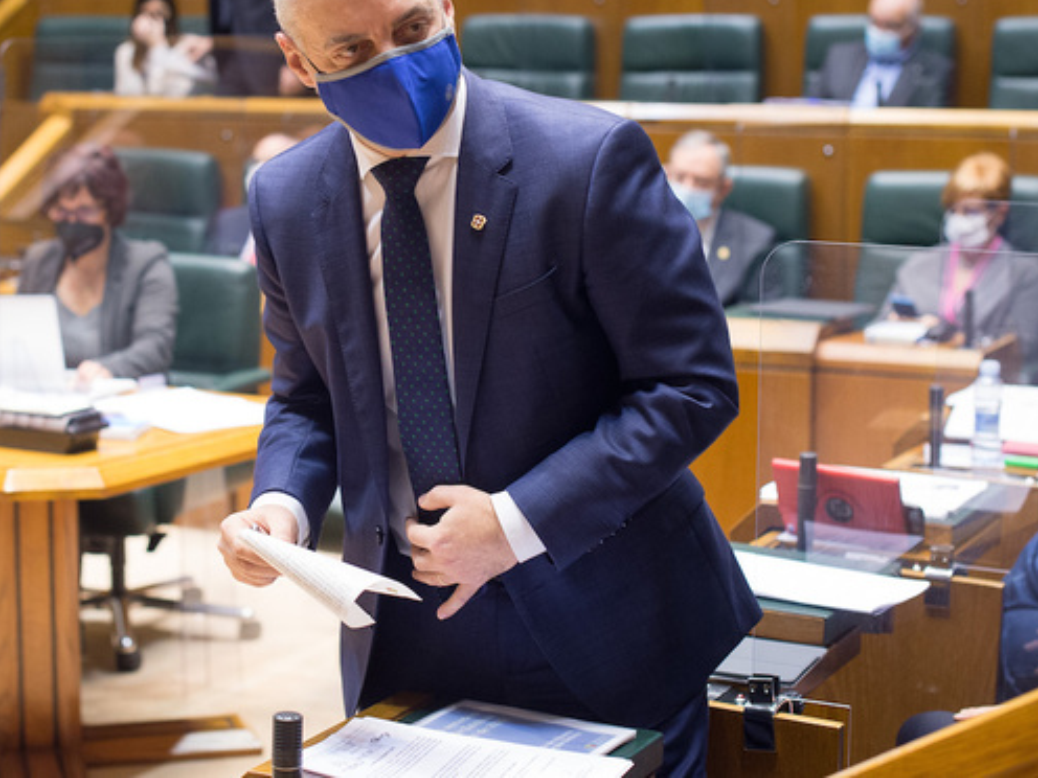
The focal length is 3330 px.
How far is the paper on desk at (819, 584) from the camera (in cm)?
362.7
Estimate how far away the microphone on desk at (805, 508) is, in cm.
397.5
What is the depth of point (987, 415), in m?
4.273
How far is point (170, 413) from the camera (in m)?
6.520
